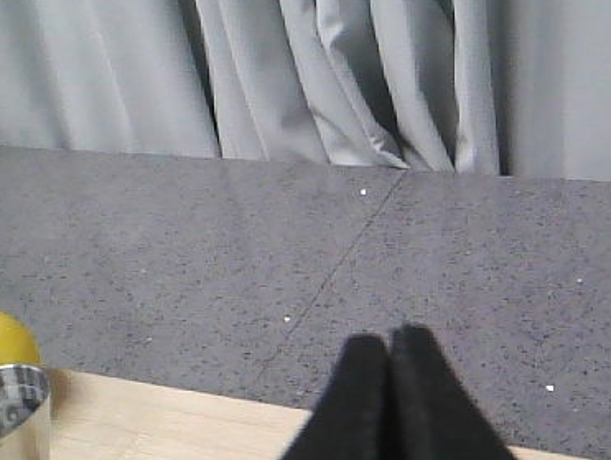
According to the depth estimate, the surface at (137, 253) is 26.8 inches from the camera.
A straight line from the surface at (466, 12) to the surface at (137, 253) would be 13.0 inches long.
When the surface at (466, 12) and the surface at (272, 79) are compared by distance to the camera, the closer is the surface at (466, 12).
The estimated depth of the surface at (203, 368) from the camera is 21.1 inches.
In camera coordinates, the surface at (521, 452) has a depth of 15.8 inches.
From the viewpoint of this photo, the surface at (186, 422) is 18.3 inches away.
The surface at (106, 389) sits 19.9 inches from the camera.
